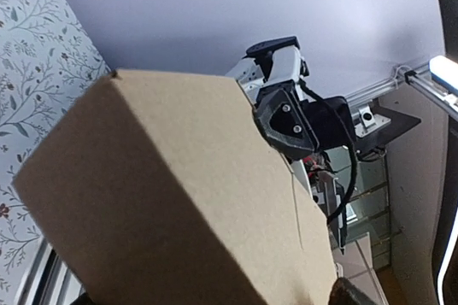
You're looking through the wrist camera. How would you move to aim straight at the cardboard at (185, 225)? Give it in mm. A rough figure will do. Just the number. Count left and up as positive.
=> 9, 42
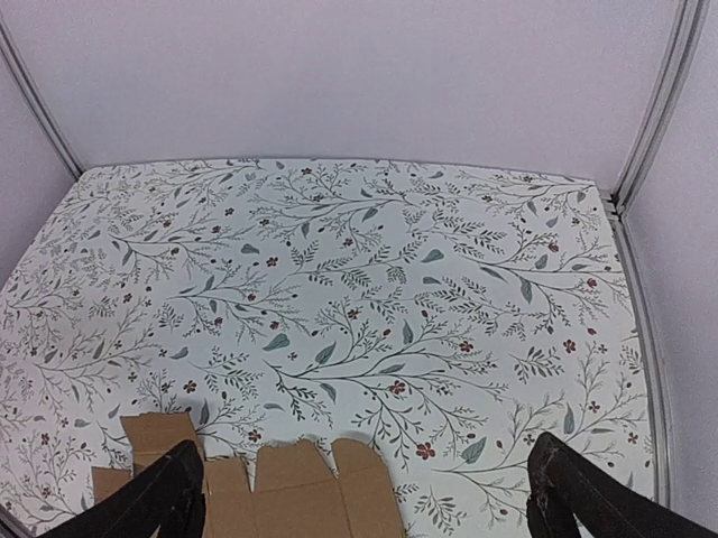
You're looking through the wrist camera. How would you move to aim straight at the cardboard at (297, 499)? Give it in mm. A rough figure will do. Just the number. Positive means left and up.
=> 63, -259
